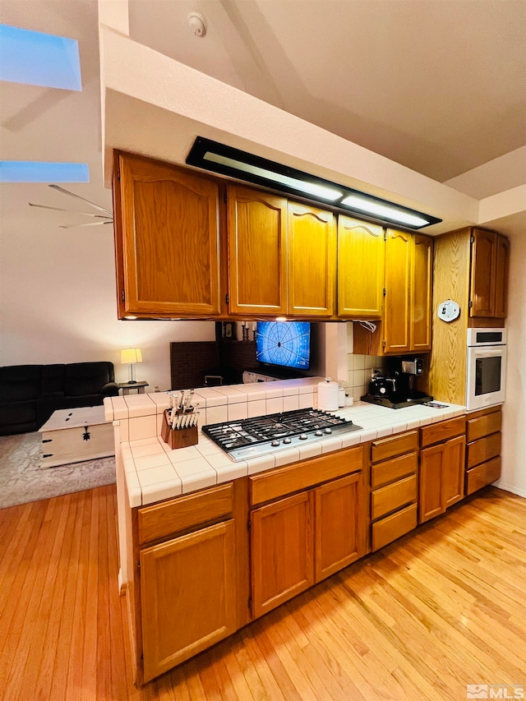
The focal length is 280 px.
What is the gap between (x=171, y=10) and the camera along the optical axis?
134 centimetres

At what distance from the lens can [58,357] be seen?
4746 mm

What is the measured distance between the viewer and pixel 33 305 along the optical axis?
4.52 metres

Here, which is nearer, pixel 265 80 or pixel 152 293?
pixel 152 293

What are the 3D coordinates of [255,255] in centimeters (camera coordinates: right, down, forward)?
(-4, -53, 158)

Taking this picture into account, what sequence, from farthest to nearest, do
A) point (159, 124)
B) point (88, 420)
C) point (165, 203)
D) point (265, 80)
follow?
point (88, 420) → point (265, 80) → point (165, 203) → point (159, 124)

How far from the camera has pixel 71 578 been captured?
1.75 m

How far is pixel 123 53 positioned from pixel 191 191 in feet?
1.67

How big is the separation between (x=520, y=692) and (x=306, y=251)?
224 cm

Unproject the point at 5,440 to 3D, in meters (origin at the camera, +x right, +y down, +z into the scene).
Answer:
(-3.51, 1.23, 3.86)

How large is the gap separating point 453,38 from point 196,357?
17.5 ft

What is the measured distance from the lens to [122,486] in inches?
59.4

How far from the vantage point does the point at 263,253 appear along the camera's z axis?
161cm

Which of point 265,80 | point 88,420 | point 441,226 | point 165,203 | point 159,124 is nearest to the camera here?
point 159,124

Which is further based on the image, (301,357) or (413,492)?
(301,357)

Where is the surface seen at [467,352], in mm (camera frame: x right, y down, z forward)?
(1629, 13, 2258)

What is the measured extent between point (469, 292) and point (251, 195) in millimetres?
1867

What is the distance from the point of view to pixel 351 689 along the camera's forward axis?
1.16 metres

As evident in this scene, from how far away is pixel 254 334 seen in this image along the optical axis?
462 centimetres

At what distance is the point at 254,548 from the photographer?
1.32 metres

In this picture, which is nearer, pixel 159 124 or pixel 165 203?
pixel 159 124

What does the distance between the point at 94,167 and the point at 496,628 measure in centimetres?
471

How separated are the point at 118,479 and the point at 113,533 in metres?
0.93
